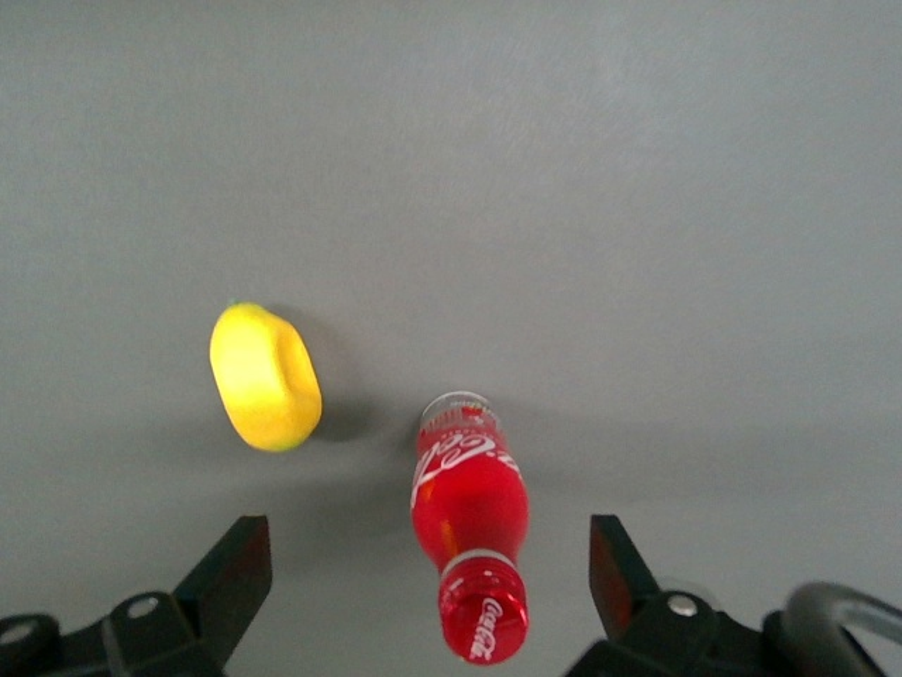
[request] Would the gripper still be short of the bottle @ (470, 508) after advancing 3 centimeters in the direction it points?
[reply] yes
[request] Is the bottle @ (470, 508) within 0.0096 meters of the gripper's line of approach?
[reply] no
